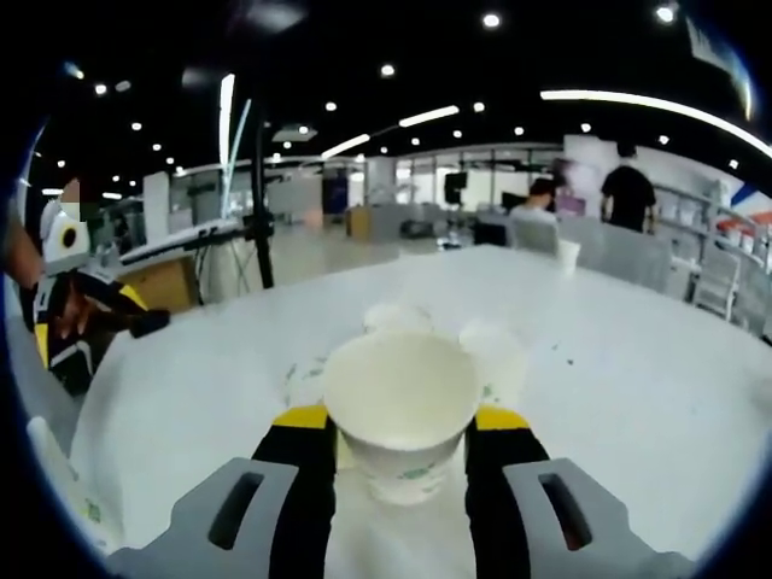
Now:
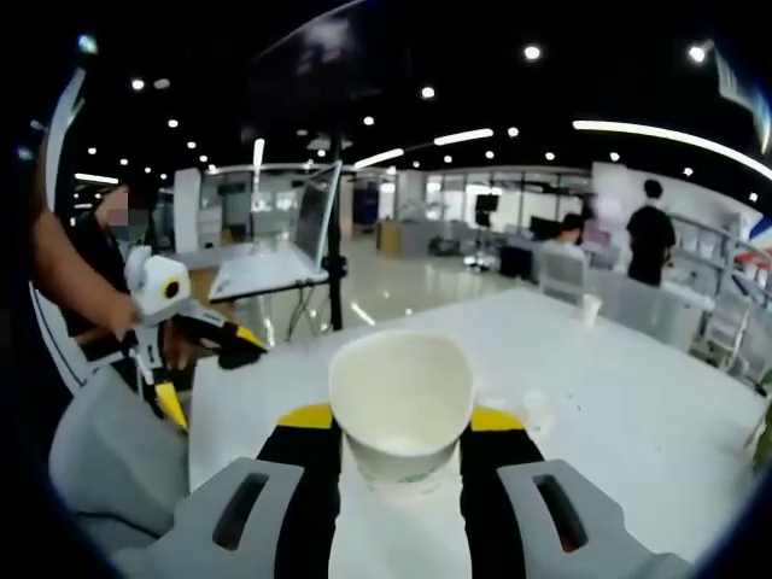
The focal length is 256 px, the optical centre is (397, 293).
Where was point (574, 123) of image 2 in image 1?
[542, 93]
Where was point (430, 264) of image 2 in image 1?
[402, 247]
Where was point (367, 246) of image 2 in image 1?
[338, 235]
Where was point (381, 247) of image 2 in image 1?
[352, 234]
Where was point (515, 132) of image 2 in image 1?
[481, 107]
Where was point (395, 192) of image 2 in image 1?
[364, 180]
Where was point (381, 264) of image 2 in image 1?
[353, 250]
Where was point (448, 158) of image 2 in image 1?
[415, 141]
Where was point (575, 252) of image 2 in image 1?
[547, 217]
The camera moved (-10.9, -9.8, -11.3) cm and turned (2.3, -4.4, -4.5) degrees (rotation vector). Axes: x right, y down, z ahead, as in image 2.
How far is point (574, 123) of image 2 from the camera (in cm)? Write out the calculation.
In image 1: (542, 93)
Lens distortion: too large to triangulate
Depth by eye ≈ 215.8 cm
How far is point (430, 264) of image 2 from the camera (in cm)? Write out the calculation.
In image 1: (402, 247)
Lens distortion: small
Corrected for the turn = (402, 247) rotated by (-2.3, 4.4, 4.5) degrees = (425, 259)
Disparity in x = 425 - 430 = -5 px, too small to triangulate
Depth by eye ≈ 496.9 cm
